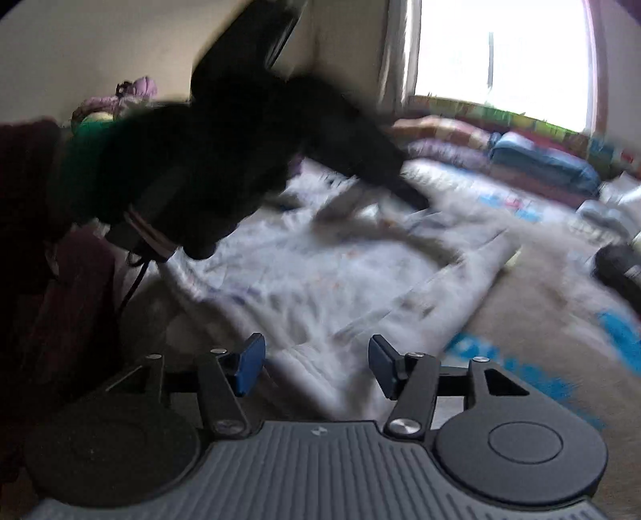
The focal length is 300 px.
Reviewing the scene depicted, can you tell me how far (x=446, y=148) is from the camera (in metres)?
1.26

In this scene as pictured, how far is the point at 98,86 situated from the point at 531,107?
2534 millimetres

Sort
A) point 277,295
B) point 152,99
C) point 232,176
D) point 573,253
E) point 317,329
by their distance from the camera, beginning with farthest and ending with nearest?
point 152,99 > point 573,253 > point 277,295 > point 317,329 > point 232,176

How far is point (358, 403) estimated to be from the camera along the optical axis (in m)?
0.15

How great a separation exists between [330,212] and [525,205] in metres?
0.73

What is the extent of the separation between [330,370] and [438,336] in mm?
86

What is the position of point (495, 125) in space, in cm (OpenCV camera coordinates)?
(102.0, -83.6, 134.7)

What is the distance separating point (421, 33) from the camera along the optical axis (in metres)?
1.46

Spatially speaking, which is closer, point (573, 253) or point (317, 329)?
point (317, 329)

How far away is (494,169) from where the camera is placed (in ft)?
3.56

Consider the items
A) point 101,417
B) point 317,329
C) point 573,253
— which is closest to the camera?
point 101,417

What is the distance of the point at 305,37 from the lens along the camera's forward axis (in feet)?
6.22

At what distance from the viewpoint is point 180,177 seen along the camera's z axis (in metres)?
0.13

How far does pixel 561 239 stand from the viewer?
484 millimetres

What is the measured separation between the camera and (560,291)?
11.33 inches

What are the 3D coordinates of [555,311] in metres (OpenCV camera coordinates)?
(0.259, 0.046, 0.247)

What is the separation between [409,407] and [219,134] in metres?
0.13

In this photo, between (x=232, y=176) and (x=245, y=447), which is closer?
(x=245, y=447)

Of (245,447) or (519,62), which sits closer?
(245,447)

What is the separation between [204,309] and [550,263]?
475mm

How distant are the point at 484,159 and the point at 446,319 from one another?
49.39 inches

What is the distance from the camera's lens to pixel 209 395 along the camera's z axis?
6.7 centimetres

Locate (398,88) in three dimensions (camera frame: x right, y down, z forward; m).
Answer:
(0.513, -1.170, 1.615)
